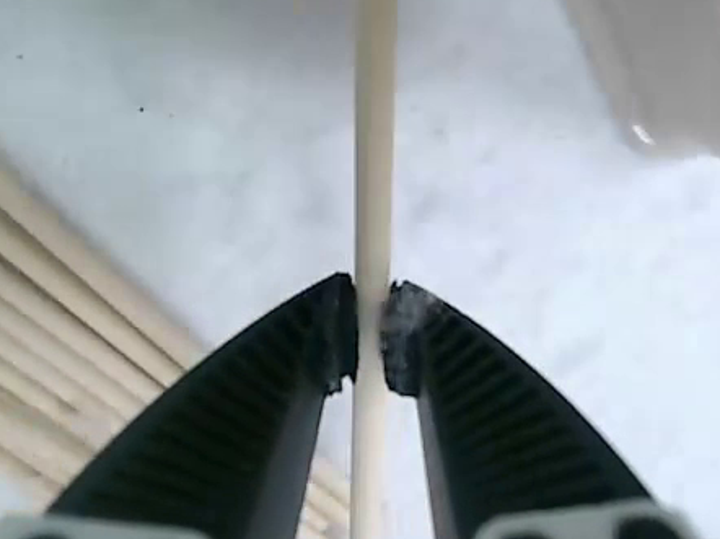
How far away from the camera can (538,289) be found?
19.3 centimetres

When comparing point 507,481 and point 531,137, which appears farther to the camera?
point 531,137

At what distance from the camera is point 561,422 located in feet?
0.328

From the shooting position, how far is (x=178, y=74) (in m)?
0.169

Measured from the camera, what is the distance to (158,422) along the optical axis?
103 mm

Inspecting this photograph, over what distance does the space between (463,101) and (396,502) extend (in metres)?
0.111

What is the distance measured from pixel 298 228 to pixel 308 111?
0.029 m

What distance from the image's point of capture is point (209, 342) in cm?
18.8

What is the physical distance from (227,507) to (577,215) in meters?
0.129

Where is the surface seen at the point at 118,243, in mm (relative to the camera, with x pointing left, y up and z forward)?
(57, 6, 178)

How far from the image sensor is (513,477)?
0.091 meters

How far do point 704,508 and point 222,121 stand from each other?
0.178 meters

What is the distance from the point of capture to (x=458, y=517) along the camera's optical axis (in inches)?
3.45

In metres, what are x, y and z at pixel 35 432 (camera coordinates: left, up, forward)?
(0.080, -0.040, 0.191)

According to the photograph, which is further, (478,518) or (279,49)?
(279,49)

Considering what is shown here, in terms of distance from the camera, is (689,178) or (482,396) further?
(689,178)

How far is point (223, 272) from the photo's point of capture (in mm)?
182

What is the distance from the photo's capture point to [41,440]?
0.629ft

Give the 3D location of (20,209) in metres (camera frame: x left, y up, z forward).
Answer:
(0.078, 0.014, 0.173)

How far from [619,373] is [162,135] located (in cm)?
13.6
